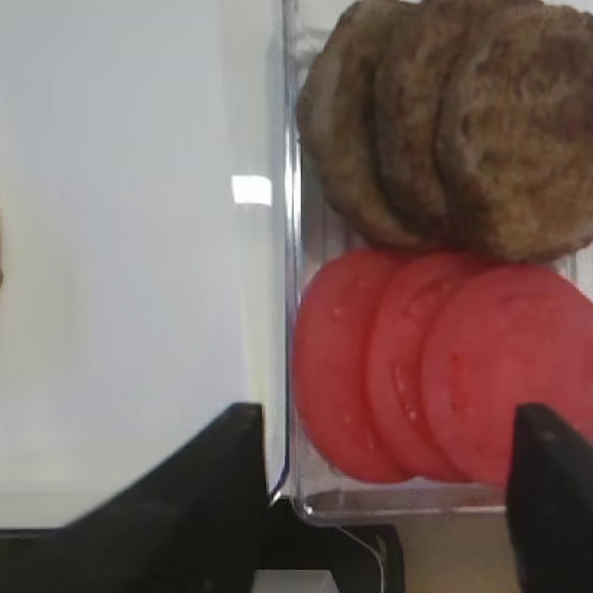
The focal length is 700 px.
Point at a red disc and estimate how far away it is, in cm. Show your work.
Location: (340, 297)
Edges: (347, 253), (351, 476)
Span in pixels = √((351 − 347)² + (476 − 253)²) = 223 px
Physical span ≈ 7.4 cm
Depth = focal length × physical span / span in pixels = 700 × 7.4 / 223 = 23.2 cm
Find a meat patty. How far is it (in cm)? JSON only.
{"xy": [540, 116], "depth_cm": 23.5}
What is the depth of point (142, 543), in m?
0.073
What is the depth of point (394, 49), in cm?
21.7
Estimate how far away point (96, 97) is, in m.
0.282
